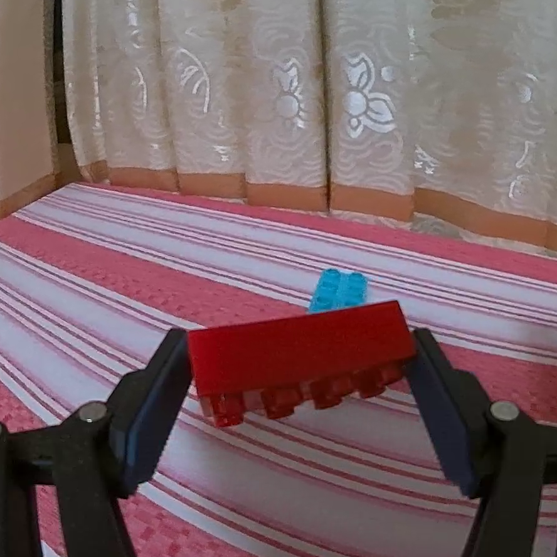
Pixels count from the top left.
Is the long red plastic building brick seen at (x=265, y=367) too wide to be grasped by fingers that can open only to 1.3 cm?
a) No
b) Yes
b
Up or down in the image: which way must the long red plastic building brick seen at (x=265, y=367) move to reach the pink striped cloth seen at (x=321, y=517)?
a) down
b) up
a
